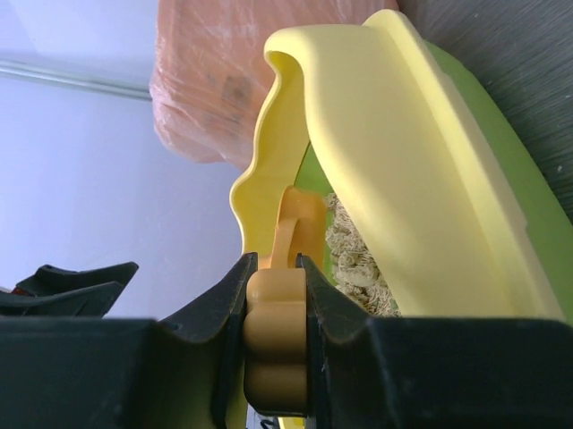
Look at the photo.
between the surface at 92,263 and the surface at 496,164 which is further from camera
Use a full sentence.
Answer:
Ranking the surface at 92,263 and the surface at 496,164 by depth, the farther comes out as the surface at 92,263.
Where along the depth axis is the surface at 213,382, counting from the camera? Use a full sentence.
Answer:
From the lens, the surface at 213,382 is about 2.6 inches away.
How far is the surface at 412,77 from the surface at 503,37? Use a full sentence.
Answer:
The Euclidean distance from the surface at 412,77 to the surface at 503,37 measures 4.0 inches.
